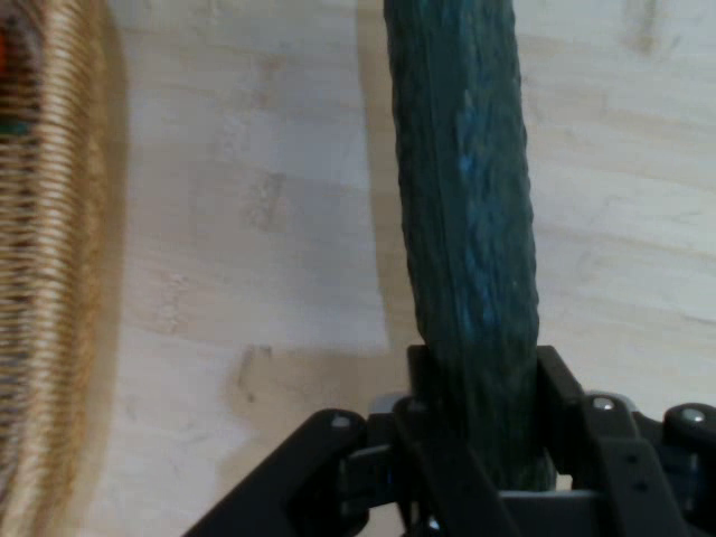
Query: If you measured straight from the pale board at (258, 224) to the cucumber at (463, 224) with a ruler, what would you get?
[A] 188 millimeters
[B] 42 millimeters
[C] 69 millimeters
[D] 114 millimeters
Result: [D] 114 millimeters
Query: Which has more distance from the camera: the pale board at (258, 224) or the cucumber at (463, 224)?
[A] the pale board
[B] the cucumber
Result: [A] the pale board
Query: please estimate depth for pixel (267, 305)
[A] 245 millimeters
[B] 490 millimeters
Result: [A] 245 millimeters
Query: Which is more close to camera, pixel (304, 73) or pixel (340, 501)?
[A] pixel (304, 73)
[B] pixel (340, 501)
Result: [B] pixel (340, 501)
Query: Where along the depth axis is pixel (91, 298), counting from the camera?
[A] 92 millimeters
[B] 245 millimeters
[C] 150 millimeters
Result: [B] 245 millimeters
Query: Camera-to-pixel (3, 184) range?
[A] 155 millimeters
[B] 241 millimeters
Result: [B] 241 millimeters
